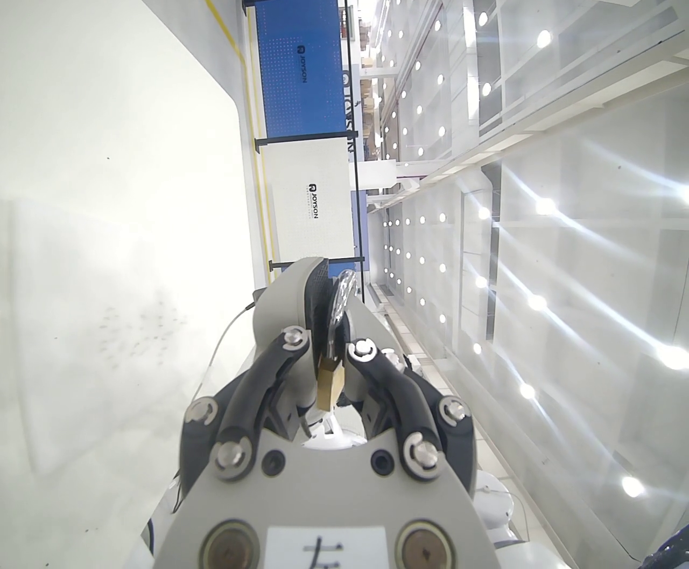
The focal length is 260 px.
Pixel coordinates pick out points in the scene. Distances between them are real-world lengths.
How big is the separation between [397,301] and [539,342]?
4.15m

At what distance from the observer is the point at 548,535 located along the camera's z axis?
345.4 centimetres

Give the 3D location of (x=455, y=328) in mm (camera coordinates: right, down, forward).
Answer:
(2780, 998, 5884)

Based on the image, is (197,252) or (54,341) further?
(197,252)

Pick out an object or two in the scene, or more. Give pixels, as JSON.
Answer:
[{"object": "silver shackle", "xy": [343, 303]}]

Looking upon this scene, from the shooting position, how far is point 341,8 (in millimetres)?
2520

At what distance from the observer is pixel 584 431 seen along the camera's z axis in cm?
338.6

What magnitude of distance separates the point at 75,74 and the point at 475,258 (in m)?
5.85

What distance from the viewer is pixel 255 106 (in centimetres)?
269.6

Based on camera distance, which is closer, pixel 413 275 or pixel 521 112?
pixel 521 112

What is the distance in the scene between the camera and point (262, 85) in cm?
264.2

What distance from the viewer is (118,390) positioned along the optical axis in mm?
244

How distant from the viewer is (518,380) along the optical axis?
448.3 cm

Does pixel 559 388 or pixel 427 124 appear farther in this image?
pixel 427 124

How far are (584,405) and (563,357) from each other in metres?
0.70

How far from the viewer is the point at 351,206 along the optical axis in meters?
2.97

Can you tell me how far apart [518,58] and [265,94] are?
3712 millimetres

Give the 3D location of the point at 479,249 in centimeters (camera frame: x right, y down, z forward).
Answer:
(286.7, -71.1, 503.3)
